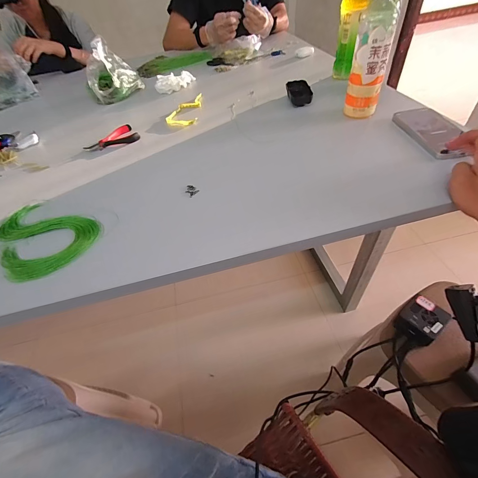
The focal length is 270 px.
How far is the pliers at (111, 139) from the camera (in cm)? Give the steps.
Edges: (83, 149), (139, 134)
Physical size across the view ≈ 13.2 cm
Apparent size = √((139 - 83)² + (149 - 134)²) = 58 px
Depth = focal length · physical size / apparent size = 270 · 13.2 / 58 = 61.4 cm
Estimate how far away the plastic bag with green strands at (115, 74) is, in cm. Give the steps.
Edges: (92, 40), (143, 89)
Physical size across the view ≈ 20.1 cm
Apparent size = √((143 - 92)² + (89 - 40)²) = 71 px
Depth = focal length · physical size / apparent size = 270 · 20.1 / 71 = 76.4 cm
